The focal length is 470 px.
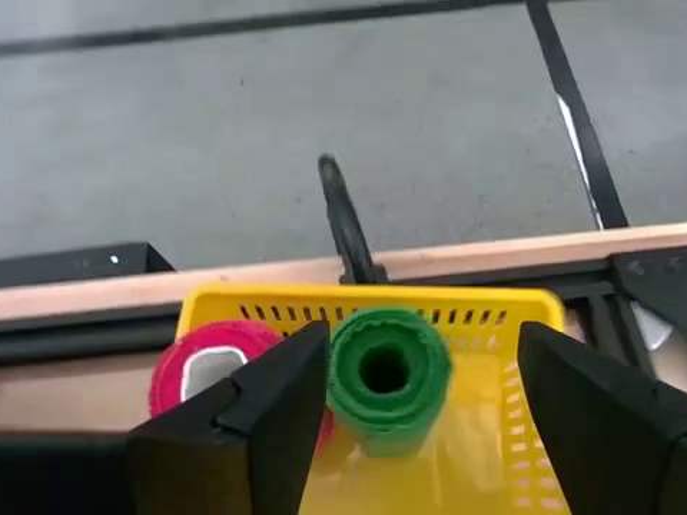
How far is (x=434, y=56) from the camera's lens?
4.892 feet

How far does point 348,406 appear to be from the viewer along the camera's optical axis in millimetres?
124

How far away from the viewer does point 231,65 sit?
155.3 centimetres

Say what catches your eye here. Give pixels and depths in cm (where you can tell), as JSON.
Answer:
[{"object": "upright green cylinder", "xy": [384, 374]}, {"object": "yellow tray", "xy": [497, 311], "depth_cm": 19.2}]

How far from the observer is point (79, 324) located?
241 millimetres

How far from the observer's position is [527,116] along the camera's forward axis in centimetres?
134.9

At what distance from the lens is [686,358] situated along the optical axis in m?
0.217

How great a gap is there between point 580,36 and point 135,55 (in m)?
1.511

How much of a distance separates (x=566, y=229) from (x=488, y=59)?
25.71 inches

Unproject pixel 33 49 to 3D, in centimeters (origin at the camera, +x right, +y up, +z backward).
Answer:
(-105.5, 71.3, -166.9)

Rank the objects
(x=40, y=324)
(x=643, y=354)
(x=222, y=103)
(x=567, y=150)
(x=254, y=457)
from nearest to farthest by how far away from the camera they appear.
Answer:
(x=254, y=457) < (x=643, y=354) < (x=40, y=324) < (x=567, y=150) < (x=222, y=103)

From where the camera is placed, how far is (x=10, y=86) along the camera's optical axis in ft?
5.238

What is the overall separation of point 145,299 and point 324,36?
152.8cm

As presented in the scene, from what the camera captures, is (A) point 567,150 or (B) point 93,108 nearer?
(A) point 567,150

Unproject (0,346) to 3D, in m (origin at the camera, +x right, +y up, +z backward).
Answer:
(-0.168, -0.044, -0.241)

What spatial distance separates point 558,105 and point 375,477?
1432mm

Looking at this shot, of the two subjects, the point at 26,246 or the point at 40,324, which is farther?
the point at 26,246

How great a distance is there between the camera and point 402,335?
0.432ft
